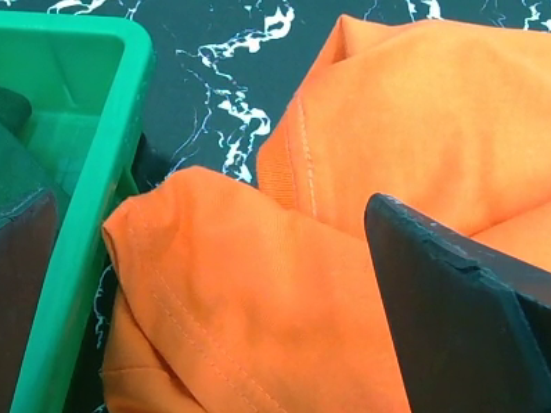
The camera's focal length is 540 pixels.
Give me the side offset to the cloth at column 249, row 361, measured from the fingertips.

Probably 14 millimeters to the right.

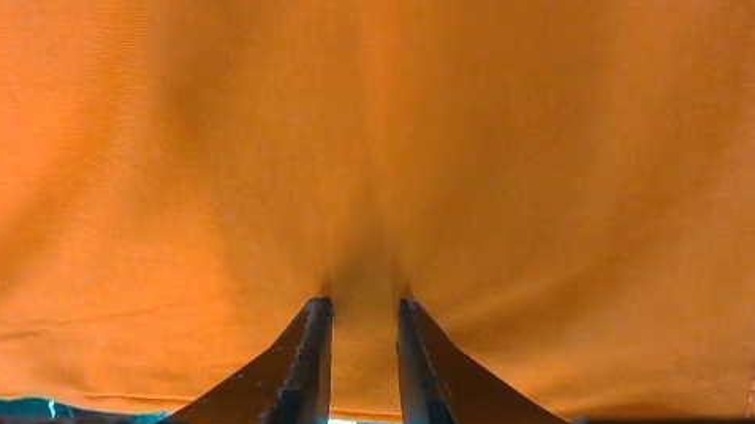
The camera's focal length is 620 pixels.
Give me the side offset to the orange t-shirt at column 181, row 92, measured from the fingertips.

Probably 39 millimeters to the left.

